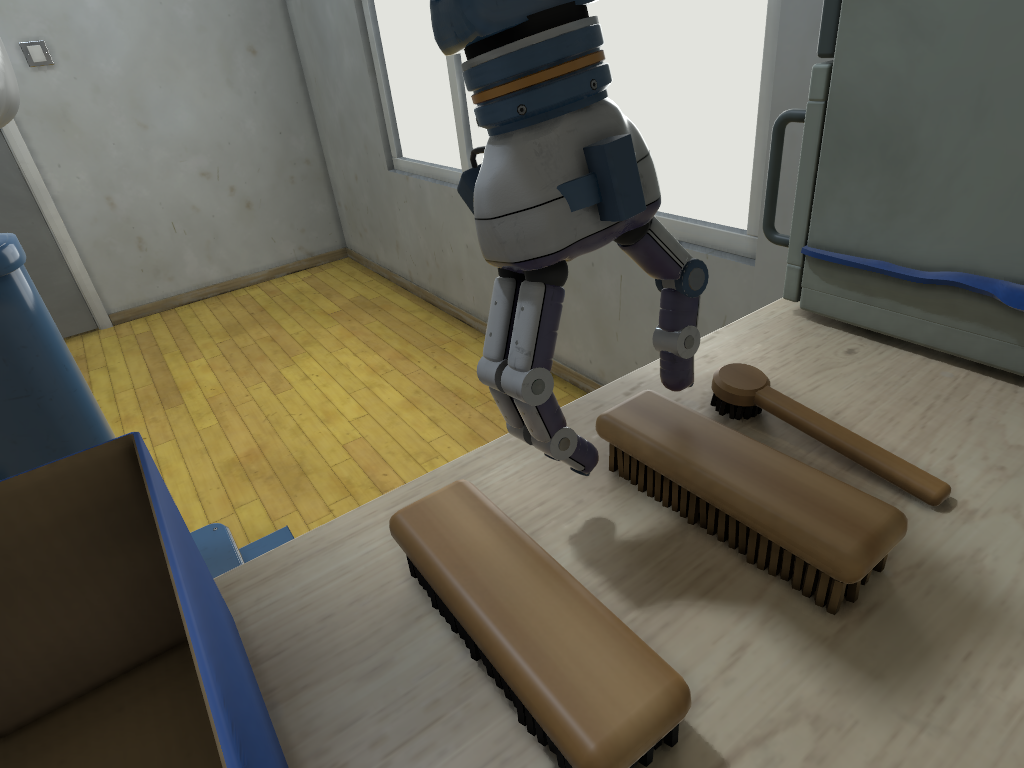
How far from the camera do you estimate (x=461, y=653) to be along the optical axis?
27.7 cm

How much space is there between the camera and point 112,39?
2531mm

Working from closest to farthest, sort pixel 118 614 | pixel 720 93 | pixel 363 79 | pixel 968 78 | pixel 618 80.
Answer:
1. pixel 118 614
2. pixel 968 78
3. pixel 720 93
4. pixel 618 80
5. pixel 363 79

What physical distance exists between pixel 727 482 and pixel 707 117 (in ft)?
3.996

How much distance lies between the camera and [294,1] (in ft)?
9.020

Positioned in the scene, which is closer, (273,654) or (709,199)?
(273,654)

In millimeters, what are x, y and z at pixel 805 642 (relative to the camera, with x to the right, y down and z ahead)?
(126, 111, 264)

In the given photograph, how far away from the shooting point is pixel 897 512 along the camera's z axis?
0.273 meters

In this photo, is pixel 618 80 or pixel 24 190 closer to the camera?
pixel 618 80

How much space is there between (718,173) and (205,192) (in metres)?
2.528

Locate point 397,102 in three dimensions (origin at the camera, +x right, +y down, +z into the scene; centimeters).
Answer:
(-45.2, -111.1, 242.6)

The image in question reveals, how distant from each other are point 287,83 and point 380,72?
2.745 ft

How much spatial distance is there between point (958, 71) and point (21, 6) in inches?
124.83

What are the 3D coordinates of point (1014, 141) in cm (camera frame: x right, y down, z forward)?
(29.3, -14.1, 35.8)

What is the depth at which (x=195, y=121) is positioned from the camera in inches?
110.25

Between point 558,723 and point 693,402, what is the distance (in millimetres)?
268

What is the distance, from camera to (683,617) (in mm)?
281

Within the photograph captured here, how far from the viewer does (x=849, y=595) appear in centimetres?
27.8

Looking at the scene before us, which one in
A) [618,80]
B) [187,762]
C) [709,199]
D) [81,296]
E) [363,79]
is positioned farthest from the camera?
[81,296]

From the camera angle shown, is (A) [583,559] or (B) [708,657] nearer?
(B) [708,657]

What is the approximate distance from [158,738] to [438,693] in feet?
0.379

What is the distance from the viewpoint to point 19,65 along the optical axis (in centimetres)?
240.1

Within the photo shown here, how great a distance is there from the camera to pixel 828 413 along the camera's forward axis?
1.320 feet
